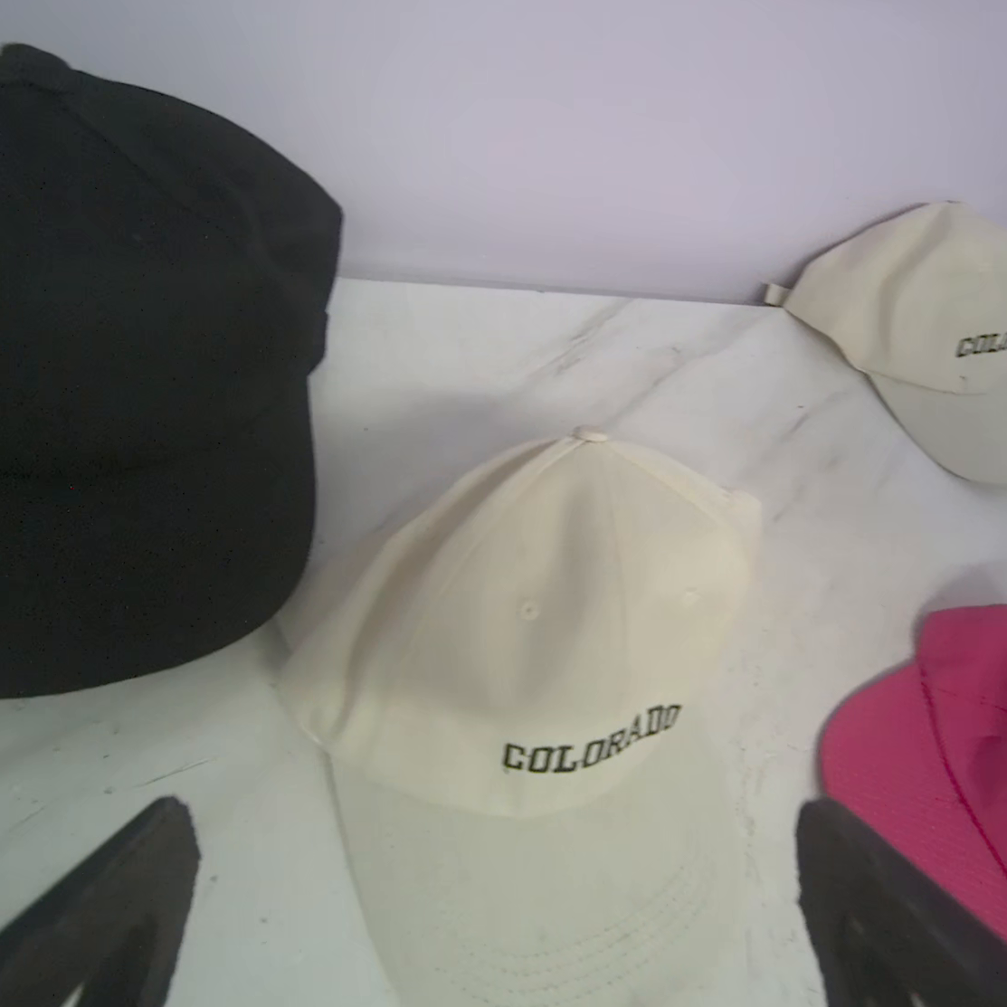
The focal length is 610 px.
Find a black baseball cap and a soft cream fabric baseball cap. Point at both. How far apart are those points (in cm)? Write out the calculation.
Black baseball cap: pixel (42, 261), depth ≈ 20.2 cm
Soft cream fabric baseball cap: pixel (507, 649), depth ≈ 22.5 cm
Offset in the image plane ≈ 19.9 cm
Depth offset = 22.5 - 20.2 = 2.3 cm
Distance = √(offset in the image plane² + depth offset²) = √(19.9² + 2.3²) = 20.0 cm
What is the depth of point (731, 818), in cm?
30.1
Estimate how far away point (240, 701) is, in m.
0.266
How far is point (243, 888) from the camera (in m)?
0.235
